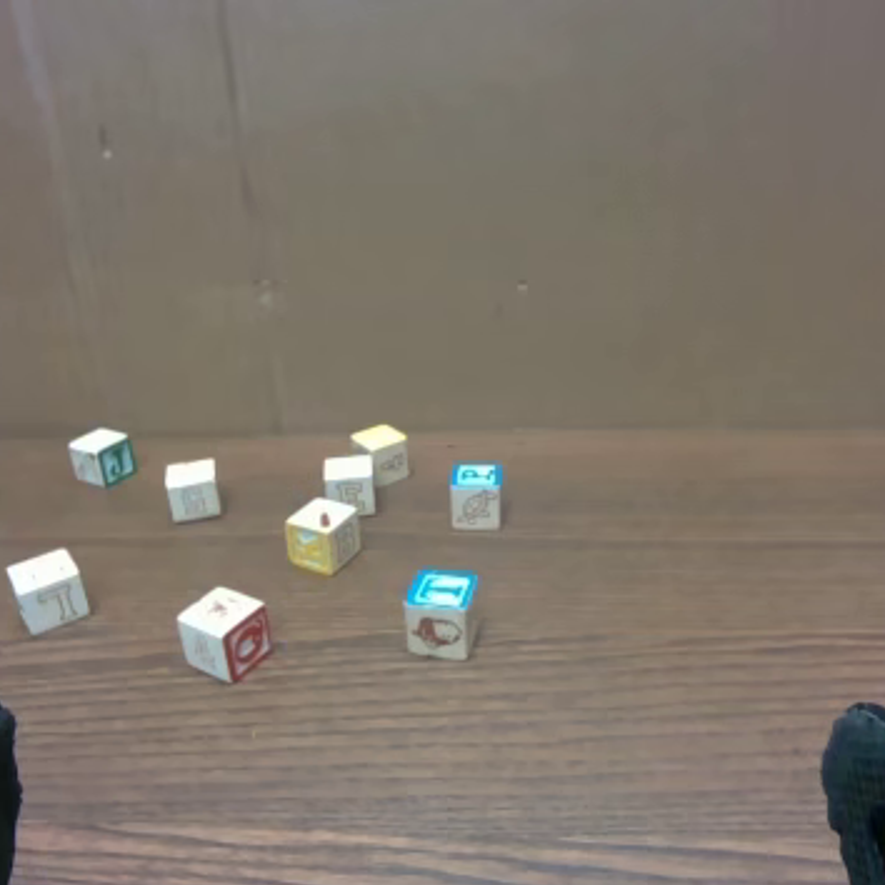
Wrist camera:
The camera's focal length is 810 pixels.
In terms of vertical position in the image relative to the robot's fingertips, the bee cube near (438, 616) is further up.
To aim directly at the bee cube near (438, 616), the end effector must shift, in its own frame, down.
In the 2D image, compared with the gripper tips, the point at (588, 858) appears lower.
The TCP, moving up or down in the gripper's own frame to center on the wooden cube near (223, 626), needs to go 16 centimeters down.
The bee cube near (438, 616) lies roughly 29 centimeters from the fingertips.
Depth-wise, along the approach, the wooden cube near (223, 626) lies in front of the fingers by 24 centimeters.
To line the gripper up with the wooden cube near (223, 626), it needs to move 10 centimeters to the left.
